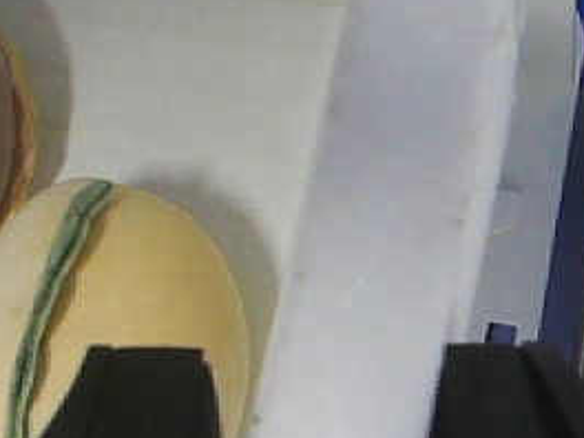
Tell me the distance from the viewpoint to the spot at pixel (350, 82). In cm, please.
approximately 10.3 cm
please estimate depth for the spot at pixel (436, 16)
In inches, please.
approximately 4.1 in
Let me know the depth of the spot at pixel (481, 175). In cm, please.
approximately 10.1 cm
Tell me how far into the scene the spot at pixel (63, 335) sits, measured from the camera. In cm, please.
approximately 25.6 cm
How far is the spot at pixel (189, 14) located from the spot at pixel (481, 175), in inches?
approximately 10.3 in
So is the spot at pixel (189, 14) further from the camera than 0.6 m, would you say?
no
